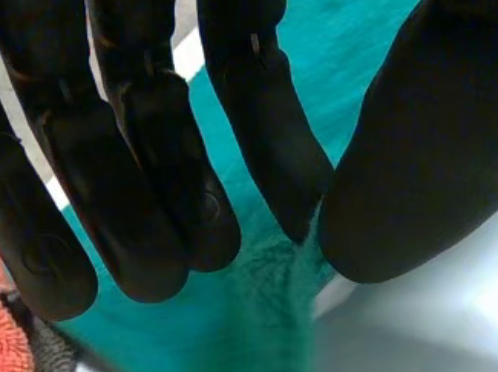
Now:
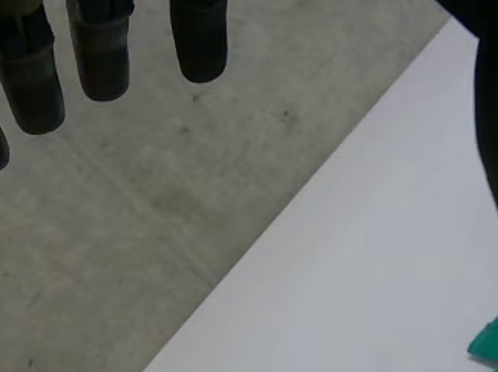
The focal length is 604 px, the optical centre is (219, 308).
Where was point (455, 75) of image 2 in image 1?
out of view
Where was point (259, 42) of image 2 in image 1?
out of view
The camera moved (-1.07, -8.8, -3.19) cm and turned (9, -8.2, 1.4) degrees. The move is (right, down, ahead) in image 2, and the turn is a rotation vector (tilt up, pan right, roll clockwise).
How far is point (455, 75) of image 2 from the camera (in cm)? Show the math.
Same point in image 1: out of view, so can't triangulate
Estimated depth ≈ 62.2 cm
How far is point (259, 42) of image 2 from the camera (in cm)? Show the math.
Same point in image 1: out of view, so can't triangulate
Estimated depth ≈ 72.1 cm
